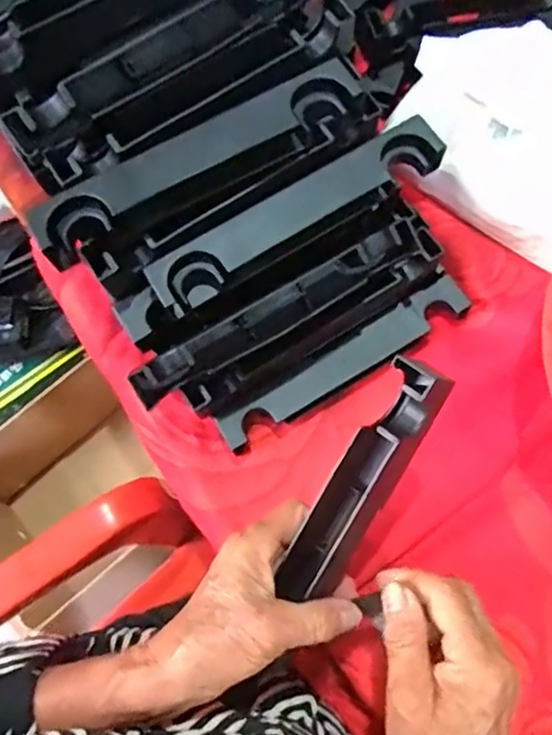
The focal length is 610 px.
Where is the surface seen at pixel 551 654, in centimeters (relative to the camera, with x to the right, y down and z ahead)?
(17.4, 18.1, 38.1)

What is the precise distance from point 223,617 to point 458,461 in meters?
0.198

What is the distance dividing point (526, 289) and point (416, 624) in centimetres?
25.0

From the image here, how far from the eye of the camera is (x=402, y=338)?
1.380ft

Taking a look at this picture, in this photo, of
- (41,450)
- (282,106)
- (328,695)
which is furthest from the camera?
(41,450)

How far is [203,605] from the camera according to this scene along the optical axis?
1.031 ft

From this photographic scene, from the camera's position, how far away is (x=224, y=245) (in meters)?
0.357

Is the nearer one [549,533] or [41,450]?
[549,533]

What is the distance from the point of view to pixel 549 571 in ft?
1.279

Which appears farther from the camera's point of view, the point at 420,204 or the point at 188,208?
the point at 420,204

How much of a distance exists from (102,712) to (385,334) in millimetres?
275

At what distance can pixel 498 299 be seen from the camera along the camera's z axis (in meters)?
0.437

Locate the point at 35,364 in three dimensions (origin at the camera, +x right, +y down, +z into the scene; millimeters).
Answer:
(-355, -5, 924)

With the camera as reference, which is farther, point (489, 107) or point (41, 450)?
point (41, 450)

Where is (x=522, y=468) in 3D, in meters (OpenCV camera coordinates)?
(0.169, 0.069, 0.413)

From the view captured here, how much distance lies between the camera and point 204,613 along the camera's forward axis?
1.019 ft

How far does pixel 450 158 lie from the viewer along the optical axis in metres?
0.426

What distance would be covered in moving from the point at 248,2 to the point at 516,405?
0.307 m

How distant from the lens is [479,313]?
0.436 meters

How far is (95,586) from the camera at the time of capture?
0.744 m

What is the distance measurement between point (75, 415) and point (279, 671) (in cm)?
59.2

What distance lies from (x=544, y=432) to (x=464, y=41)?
256mm

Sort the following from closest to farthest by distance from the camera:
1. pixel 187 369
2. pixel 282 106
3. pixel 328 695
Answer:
pixel 282 106, pixel 187 369, pixel 328 695
